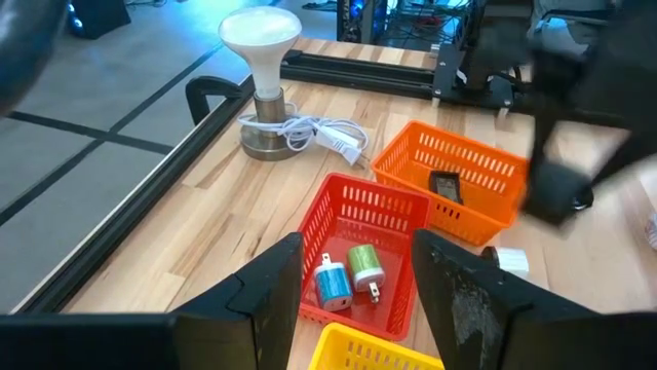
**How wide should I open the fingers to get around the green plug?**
3.0 cm

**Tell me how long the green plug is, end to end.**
5.4 cm

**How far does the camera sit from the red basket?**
38.0 cm

